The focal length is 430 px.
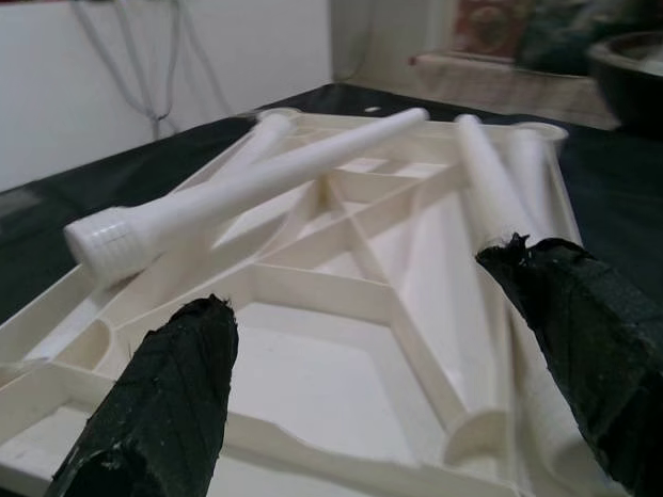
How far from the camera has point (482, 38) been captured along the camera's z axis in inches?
36.68

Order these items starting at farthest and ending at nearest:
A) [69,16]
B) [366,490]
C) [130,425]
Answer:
[69,16]
[366,490]
[130,425]

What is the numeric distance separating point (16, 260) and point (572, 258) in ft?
1.308

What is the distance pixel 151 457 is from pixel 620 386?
7.1 centimetres

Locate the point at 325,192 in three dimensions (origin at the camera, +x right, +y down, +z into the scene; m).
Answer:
(-0.006, -0.048, 0.370)

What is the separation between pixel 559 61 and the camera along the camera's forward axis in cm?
87.8

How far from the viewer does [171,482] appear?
6.8 cm

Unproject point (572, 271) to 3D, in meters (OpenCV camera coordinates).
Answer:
(0.045, 0.004, 0.080)

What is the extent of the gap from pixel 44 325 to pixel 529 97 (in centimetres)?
95.3

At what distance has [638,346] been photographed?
6.3cm

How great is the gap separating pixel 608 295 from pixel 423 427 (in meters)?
0.137

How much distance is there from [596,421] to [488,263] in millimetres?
42

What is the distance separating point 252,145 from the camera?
0.441 m

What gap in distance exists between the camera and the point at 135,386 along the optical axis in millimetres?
68

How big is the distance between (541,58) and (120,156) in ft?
2.698

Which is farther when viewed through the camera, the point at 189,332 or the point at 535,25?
the point at 535,25

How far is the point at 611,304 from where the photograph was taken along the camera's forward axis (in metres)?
0.070

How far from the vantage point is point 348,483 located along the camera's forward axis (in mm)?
167

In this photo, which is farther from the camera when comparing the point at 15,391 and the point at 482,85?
the point at 482,85

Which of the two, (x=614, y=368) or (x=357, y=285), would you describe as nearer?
(x=614, y=368)

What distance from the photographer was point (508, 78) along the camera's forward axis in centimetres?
91.7

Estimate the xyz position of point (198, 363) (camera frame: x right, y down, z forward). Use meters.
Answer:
(-0.025, 0.021, 0.080)

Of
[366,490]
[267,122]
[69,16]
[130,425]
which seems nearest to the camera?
[130,425]
